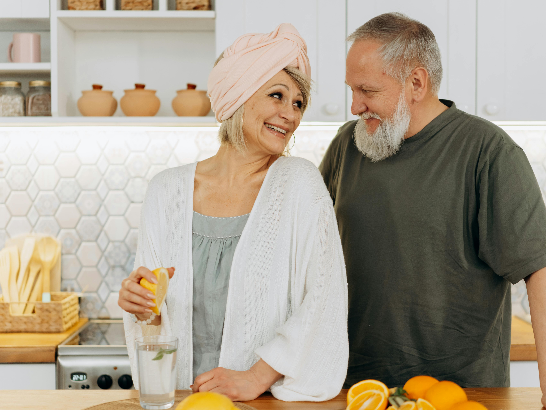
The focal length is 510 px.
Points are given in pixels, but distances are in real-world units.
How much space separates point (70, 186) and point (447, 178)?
1.70 m

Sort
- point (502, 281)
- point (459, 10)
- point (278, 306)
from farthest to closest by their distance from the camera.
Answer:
point (459, 10) → point (502, 281) → point (278, 306)

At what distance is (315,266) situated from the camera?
1.05 meters

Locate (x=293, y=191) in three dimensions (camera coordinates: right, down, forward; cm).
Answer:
(5, -3, 114)

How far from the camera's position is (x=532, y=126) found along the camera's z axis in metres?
2.03

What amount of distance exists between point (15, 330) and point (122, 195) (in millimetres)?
705

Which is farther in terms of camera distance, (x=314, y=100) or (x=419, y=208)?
(x=314, y=100)

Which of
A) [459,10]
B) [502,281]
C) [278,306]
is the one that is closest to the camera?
[278,306]

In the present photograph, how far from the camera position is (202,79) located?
2248 millimetres

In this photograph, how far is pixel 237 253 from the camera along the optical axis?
110cm

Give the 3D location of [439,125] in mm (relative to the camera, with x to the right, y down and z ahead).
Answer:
(450, -214, 1381)

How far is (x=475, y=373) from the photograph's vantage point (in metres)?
1.34

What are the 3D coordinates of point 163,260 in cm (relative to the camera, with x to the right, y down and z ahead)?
(-25, 13, 116)

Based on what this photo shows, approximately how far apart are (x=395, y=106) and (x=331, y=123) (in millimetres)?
601

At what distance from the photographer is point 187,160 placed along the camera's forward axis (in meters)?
2.33

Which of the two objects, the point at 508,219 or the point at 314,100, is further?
the point at 314,100

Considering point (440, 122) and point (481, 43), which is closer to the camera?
point (440, 122)

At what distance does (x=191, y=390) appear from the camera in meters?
0.99

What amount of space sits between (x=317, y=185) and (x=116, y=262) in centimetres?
148

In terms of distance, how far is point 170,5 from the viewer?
2212 millimetres

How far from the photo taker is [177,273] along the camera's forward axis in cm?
113

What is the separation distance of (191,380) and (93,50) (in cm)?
166

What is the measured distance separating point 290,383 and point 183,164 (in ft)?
3.72
